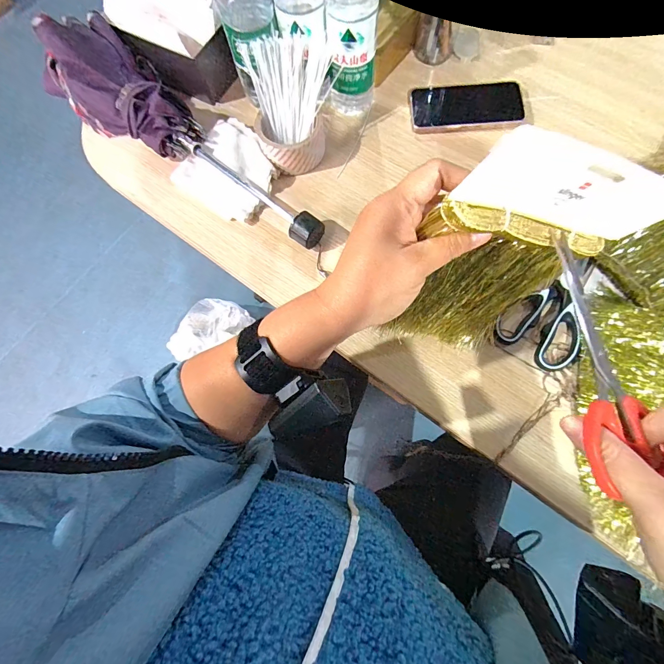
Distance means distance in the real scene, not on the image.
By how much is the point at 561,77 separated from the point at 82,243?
1565 mm

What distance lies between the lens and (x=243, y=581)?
189mm

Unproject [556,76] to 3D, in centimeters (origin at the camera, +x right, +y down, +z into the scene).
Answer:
(33.8, -38.4, 52.1)

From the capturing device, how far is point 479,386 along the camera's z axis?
1.299 ft

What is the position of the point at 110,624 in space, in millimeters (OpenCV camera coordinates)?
(-87, 115, 136)

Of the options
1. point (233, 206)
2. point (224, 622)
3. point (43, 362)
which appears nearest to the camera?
point (224, 622)

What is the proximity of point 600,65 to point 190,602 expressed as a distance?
2.628ft

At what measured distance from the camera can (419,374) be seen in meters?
0.40

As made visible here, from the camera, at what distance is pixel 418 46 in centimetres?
53.1

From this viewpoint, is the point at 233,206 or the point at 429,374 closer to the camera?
the point at 429,374

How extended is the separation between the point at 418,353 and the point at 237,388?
0.23 m

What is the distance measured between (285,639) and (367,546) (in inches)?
3.10

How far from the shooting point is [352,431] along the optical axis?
1.07 m

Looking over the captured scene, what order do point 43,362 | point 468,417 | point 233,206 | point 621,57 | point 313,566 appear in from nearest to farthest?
point 313,566 → point 468,417 → point 233,206 → point 621,57 → point 43,362

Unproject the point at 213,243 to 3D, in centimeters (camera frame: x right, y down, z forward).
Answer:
(-15.9, -11.8, 46.4)

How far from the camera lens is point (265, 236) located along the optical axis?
1.528 ft

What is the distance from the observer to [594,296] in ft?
1.36

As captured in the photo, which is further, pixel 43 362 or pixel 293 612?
pixel 43 362

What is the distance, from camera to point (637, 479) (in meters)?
0.19

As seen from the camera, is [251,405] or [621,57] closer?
[251,405]

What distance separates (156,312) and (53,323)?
377 mm

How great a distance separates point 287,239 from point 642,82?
58.2 centimetres

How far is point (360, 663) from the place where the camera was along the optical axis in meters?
0.18
